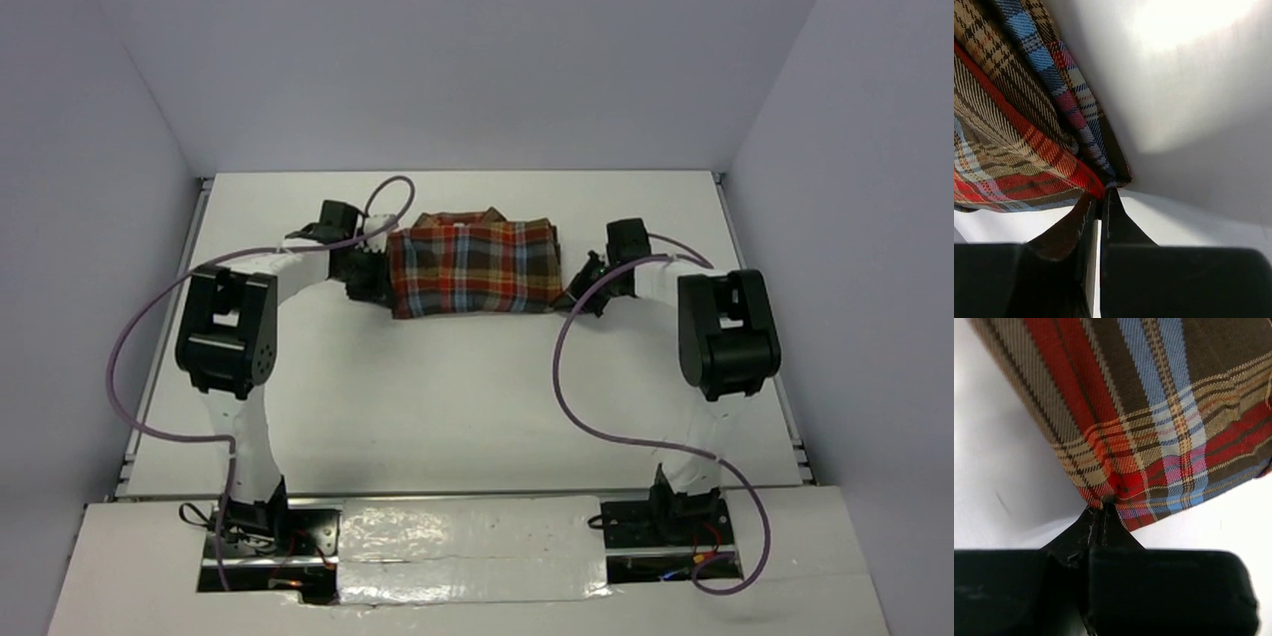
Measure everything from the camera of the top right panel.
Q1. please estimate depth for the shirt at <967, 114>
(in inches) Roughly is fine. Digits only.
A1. 5

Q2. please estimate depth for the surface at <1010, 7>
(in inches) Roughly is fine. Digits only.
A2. 4

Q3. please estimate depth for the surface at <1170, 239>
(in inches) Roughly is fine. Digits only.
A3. 6

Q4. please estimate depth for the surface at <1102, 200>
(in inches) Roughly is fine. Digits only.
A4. 5

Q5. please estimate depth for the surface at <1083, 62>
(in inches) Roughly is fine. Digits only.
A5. 5

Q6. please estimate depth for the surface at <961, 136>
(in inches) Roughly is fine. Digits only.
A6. 6

